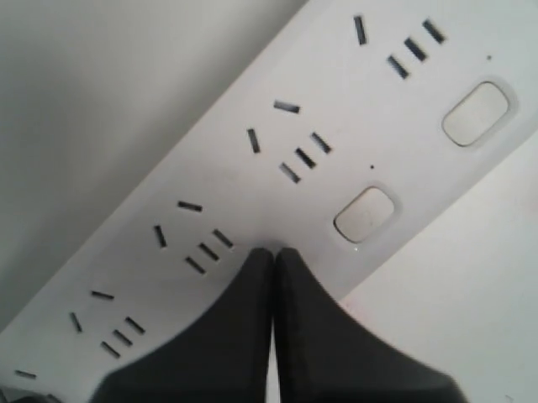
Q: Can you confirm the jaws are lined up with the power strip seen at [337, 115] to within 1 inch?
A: no
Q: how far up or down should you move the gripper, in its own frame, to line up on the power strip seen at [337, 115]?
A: up by 51 millimetres
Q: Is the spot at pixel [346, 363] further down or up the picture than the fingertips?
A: down
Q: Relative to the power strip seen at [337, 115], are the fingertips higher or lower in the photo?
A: lower
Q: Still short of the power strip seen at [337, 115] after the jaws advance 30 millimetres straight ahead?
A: no
